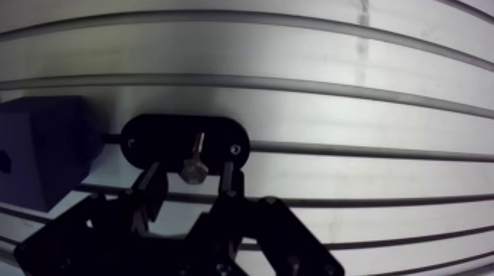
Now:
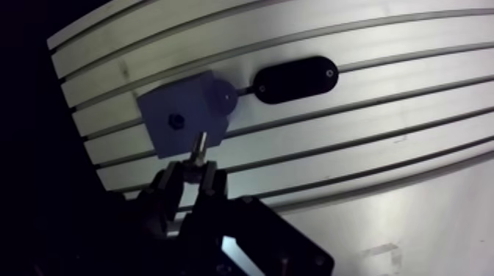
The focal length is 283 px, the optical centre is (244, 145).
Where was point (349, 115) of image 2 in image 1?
hidden
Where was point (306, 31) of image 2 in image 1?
[222, 75]
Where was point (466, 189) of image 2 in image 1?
out of view
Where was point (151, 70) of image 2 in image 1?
[20, 73]
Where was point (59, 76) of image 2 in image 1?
out of view
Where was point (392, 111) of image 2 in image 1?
[318, 220]
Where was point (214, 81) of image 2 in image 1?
[77, 114]
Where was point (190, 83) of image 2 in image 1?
[23, 115]
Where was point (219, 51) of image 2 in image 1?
[96, 72]
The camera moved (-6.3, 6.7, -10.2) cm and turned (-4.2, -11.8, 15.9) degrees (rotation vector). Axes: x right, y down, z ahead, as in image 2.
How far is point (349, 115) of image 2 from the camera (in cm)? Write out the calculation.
In image 1: hidden, so can't triangulate
Depth by eye ≈ 34.1 cm
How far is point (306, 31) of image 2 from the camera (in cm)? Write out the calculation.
In image 1: (222, 75)
Lens distortion: too large to triangulate
Depth by eye ≈ 30.8 cm
